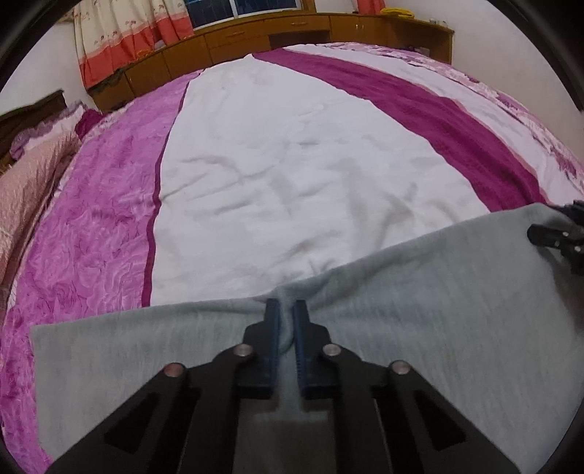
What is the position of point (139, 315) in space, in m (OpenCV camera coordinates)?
(-0.098, 0.046, 0.126)

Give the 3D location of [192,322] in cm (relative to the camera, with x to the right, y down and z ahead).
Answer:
(-5.3, 4.3, 12.0)

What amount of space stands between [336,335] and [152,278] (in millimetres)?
135

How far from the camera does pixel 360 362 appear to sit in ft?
0.230

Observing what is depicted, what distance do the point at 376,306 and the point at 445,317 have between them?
0.042 metres

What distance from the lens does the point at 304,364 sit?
0.074 meters

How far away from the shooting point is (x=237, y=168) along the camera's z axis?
0.196m

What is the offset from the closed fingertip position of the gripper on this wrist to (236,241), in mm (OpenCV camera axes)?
(-31, -40, 19)

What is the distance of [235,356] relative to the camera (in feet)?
0.246

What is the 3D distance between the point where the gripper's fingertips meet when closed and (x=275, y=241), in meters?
0.042

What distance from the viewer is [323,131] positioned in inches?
8.18

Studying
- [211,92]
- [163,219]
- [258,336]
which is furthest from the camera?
[211,92]

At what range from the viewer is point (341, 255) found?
12.9 cm

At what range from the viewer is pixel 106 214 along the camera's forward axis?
0.693 ft

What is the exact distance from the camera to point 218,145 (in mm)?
230

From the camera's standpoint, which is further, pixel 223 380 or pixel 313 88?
pixel 313 88

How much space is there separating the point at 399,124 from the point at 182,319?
27.7 centimetres

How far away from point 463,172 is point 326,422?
0.220 m

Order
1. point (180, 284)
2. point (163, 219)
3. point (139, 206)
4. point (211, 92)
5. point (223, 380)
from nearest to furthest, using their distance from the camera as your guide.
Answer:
point (223, 380) → point (180, 284) → point (163, 219) → point (139, 206) → point (211, 92)

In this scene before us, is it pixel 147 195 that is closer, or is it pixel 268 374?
pixel 268 374

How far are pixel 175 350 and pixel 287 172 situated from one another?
0.156 m

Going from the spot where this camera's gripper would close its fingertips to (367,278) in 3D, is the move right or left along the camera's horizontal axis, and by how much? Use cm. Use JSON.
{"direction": "right", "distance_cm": 4.7}

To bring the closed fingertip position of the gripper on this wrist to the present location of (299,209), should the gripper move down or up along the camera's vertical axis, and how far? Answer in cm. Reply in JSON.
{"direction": "up", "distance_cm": 6.2}

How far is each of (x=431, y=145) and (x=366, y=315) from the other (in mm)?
187

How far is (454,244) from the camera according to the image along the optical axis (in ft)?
0.367

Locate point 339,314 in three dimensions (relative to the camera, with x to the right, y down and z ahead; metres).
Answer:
(0.031, 0.035, 0.112)

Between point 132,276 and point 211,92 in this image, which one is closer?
point 132,276
